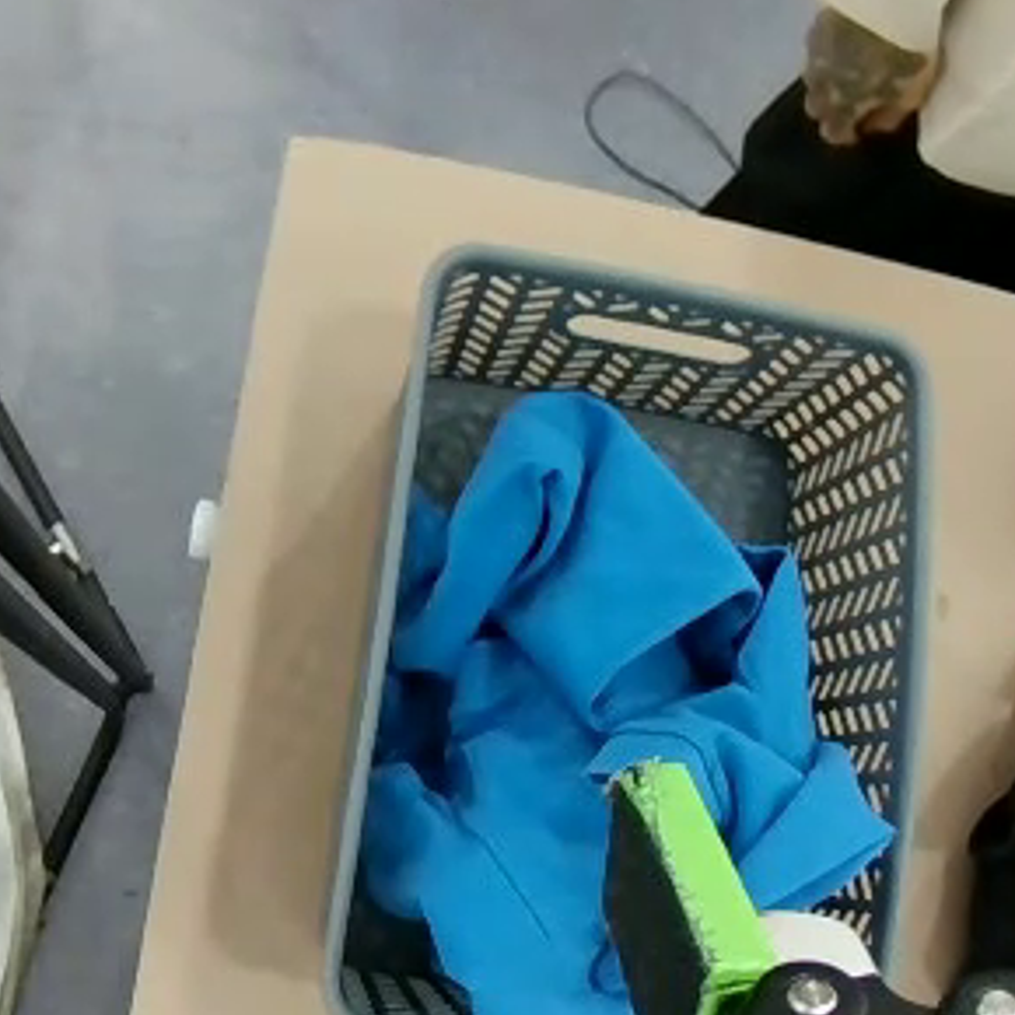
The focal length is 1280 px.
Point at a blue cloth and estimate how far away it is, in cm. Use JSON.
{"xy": [586, 631], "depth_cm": 45.9}
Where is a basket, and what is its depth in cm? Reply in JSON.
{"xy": [785, 414], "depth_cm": 58.6}
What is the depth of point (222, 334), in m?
1.51
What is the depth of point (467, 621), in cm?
48.6
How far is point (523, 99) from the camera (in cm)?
164.9
